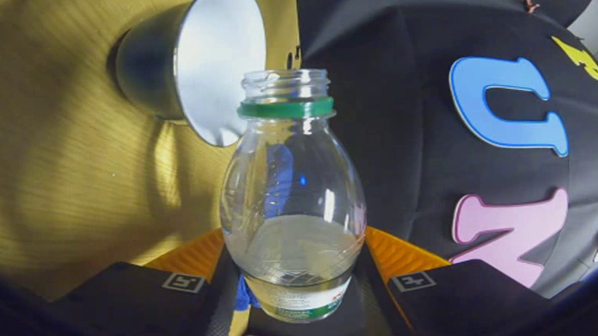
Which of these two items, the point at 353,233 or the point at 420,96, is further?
the point at 420,96

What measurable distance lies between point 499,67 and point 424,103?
0.234 m

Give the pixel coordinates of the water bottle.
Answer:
[293,210]

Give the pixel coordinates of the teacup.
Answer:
[193, 63]

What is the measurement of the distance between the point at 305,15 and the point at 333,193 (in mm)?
528

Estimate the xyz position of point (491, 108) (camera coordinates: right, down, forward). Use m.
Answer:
(0.406, -0.122, 0.383)

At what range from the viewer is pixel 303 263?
0.314 feet

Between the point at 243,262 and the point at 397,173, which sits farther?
the point at 397,173

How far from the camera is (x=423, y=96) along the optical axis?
1.450 feet

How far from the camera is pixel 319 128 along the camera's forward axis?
8.9 cm

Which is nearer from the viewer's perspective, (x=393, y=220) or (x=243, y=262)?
(x=243, y=262)

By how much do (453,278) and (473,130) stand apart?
1.465 feet

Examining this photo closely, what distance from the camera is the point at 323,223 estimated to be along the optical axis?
0.092 m

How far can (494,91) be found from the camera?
379 mm

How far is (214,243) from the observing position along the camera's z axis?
11.3 cm

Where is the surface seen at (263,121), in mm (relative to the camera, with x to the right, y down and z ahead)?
(-13, -19, 85)

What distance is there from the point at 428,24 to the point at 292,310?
545 mm

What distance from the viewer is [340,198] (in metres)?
0.093

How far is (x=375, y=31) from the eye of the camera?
0.413 m
